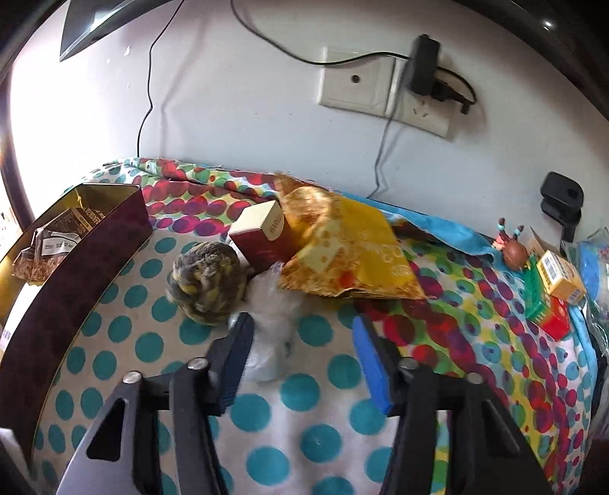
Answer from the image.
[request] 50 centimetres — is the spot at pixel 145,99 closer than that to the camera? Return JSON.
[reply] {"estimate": true}
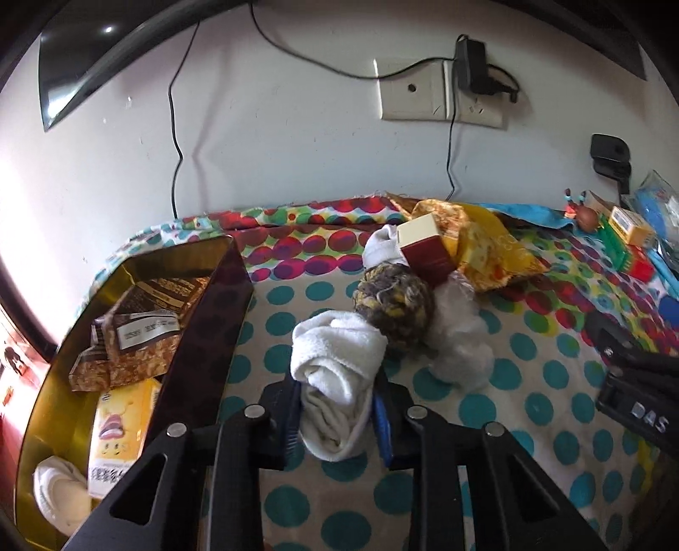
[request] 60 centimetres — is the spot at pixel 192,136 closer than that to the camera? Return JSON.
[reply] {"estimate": true}
